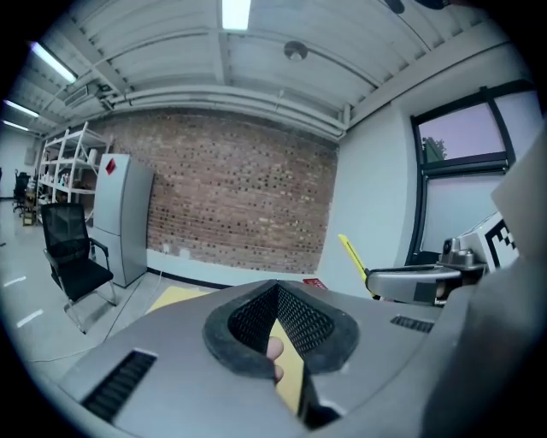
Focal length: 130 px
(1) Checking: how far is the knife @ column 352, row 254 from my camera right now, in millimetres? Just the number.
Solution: 153
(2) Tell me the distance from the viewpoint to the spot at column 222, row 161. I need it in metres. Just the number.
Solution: 1.497
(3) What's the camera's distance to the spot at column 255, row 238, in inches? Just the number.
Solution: 65.5
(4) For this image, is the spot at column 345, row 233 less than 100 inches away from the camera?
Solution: yep
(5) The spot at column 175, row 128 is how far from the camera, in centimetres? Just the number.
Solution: 129.9
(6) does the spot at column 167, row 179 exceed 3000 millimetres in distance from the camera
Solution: nope
